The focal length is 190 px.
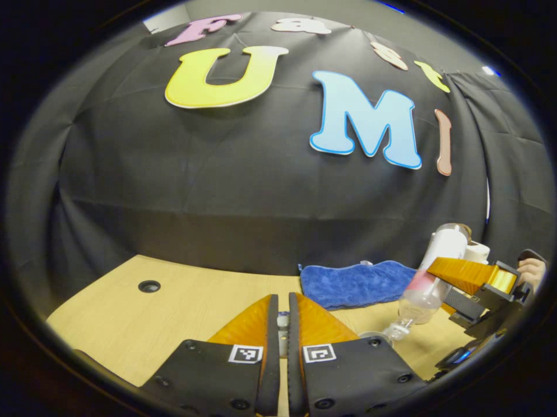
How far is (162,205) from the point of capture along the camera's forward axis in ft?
1.344

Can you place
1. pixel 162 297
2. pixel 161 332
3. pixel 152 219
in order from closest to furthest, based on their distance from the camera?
pixel 161 332 → pixel 162 297 → pixel 152 219

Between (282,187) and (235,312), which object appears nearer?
(235,312)

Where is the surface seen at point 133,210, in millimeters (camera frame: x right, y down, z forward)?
(-402, 2, 399)

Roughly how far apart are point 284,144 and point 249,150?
0.087 meters

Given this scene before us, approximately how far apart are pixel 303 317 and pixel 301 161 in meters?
0.402

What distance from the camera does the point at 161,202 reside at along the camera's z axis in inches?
16.04

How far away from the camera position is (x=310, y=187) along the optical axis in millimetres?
449

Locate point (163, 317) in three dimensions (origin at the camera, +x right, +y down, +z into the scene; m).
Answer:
(-0.223, 0.236, 0.246)

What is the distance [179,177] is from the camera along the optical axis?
1.329ft

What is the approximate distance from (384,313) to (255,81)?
0.715 metres

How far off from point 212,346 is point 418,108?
81.7 centimetres

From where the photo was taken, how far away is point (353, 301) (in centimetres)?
33.8

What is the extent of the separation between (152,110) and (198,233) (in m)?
0.419

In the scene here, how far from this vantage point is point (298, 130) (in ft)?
1.397

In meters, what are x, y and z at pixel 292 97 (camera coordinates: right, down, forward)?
(0.035, -0.337, 0.410)

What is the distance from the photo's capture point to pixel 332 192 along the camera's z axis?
45.8cm

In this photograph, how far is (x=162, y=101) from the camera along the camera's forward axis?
0.358 metres

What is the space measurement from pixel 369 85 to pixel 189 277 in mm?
849

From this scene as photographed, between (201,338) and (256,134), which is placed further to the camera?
(256,134)

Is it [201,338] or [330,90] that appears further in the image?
[330,90]

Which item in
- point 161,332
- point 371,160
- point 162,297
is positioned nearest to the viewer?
point 161,332

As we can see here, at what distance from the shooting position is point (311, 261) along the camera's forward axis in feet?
1.597
